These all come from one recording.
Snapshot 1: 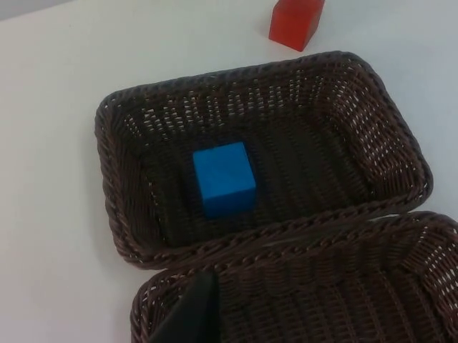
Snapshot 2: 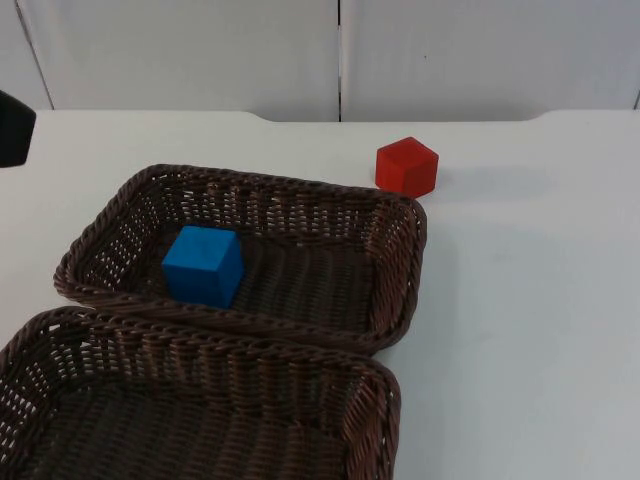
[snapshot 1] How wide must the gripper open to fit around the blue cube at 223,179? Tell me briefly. Close to 2 in.
